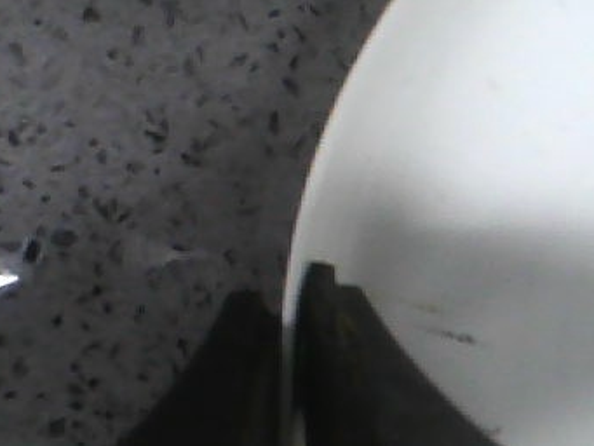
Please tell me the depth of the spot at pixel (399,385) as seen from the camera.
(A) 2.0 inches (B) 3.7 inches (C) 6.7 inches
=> B
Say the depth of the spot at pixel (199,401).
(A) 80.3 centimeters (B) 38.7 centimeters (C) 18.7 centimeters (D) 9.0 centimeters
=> D
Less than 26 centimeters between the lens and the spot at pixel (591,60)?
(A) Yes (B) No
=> A
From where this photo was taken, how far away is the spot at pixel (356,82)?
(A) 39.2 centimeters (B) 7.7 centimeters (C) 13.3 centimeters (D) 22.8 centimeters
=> C
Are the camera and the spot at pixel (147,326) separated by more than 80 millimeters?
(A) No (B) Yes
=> B
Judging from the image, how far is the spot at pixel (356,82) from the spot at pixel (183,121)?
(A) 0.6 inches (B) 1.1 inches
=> B
